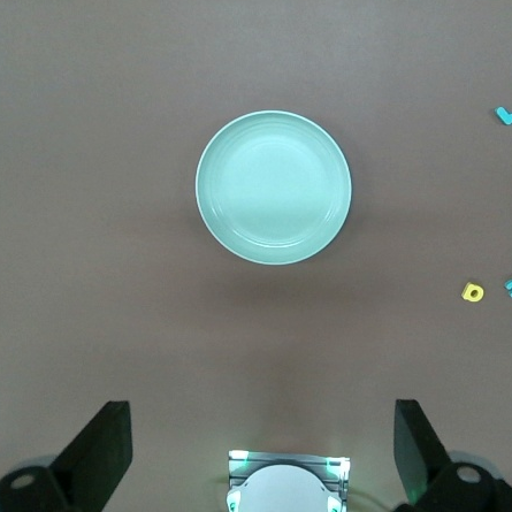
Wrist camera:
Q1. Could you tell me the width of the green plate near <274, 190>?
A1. 8 inches.

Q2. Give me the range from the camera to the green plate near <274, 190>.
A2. 23 inches.

